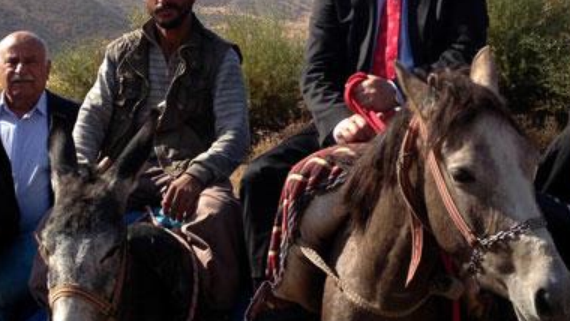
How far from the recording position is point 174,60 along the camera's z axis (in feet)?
14.2

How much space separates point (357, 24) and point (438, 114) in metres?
1.47

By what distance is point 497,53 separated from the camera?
19048mm

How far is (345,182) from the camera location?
11.1ft

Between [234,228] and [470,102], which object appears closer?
[470,102]

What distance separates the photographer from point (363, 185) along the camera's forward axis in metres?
3.24

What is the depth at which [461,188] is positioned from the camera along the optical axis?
8.77ft

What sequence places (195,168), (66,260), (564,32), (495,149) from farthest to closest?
(564,32) > (195,168) > (66,260) > (495,149)

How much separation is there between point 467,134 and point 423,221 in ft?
1.59

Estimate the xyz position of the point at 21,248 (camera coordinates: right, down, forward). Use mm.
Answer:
(-1488, 499, 4114)

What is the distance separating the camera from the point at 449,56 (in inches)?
142

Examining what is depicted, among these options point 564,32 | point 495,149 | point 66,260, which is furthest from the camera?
point 564,32

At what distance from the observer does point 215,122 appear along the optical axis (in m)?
4.31

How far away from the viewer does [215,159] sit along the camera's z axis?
12.9 feet

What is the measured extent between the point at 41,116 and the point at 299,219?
207cm

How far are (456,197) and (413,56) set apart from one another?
1382 millimetres

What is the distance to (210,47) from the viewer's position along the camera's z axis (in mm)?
4354

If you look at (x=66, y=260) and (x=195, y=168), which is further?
(x=195, y=168)

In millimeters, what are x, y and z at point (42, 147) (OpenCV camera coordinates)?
(-1536, -80, 4624)

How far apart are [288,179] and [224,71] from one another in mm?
934

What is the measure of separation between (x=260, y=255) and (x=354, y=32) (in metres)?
1.30

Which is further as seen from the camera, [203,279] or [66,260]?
[203,279]

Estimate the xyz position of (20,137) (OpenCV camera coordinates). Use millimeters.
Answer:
(-1693, -148, 4647)
